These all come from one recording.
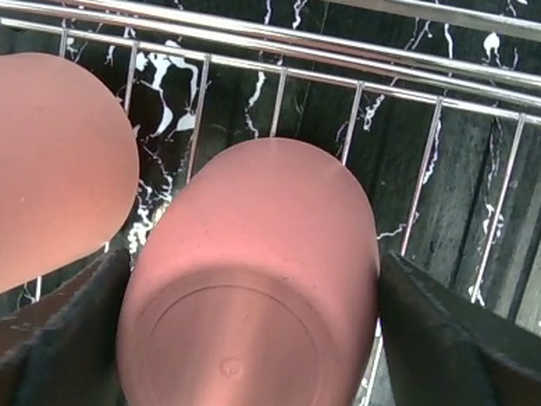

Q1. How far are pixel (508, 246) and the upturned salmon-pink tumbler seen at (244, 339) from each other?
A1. 16.3 cm

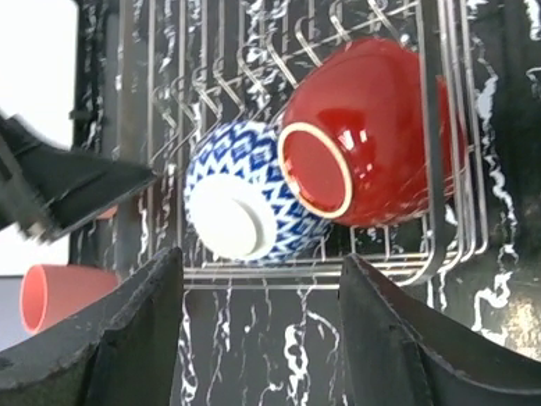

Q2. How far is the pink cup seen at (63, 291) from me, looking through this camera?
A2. 61.3 cm

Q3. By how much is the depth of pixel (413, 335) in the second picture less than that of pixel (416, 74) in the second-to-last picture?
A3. 13.8 cm

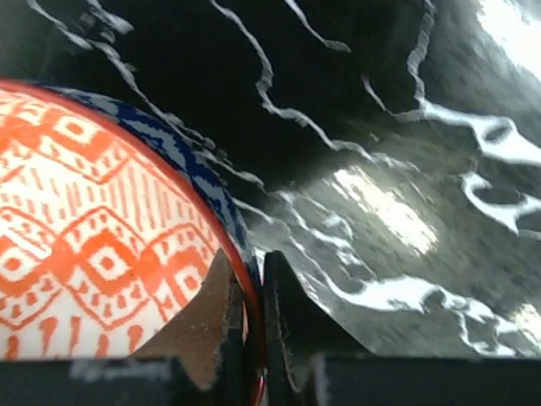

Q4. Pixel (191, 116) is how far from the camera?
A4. 15.6 cm

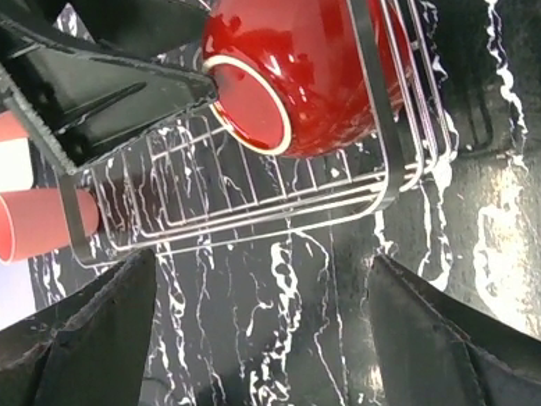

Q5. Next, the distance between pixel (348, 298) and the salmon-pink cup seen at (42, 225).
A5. 35.4 cm

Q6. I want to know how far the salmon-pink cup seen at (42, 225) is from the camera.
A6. 57.7 cm

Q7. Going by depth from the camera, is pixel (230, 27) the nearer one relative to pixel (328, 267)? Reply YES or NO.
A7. YES

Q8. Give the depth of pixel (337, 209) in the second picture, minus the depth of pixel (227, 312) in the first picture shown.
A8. 20.0 cm

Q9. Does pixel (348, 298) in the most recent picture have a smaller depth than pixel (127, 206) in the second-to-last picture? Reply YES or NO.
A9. NO

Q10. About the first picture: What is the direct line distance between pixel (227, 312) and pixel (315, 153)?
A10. 8.5 cm

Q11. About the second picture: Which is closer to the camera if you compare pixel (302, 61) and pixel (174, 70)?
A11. pixel (302, 61)

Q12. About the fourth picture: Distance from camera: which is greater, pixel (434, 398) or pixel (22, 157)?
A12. pixel (22, 157)

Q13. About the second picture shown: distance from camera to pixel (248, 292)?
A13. 51.1 cm

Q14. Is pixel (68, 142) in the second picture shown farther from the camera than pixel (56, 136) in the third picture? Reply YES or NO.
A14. YES

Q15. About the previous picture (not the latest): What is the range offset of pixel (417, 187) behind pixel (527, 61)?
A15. 2.5 cm

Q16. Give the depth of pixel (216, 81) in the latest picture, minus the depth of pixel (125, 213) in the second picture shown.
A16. -41.7 cm

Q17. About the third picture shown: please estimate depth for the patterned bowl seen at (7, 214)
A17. 16.1 cm

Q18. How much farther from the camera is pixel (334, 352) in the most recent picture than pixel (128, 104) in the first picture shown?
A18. 16.8 cm

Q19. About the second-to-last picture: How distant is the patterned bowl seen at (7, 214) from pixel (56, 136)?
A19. 3.5 cm

